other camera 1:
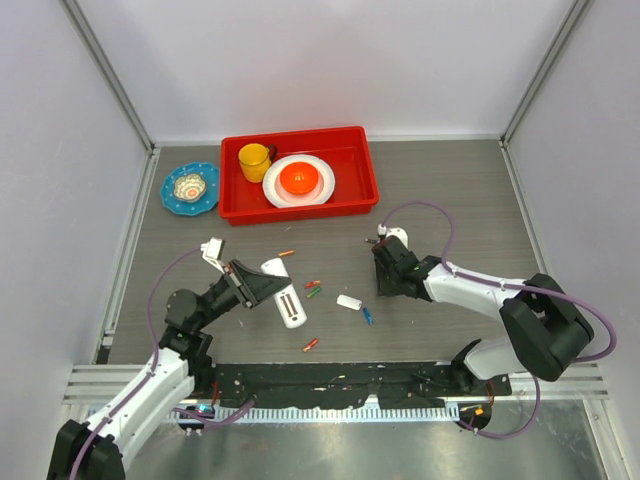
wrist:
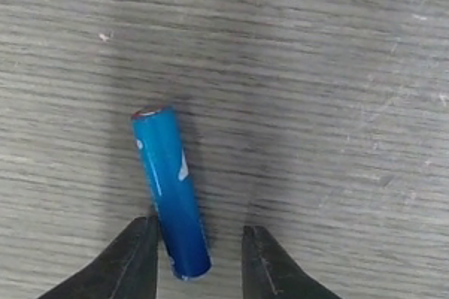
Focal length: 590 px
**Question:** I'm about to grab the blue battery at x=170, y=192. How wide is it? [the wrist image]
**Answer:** Roughly 1 cm

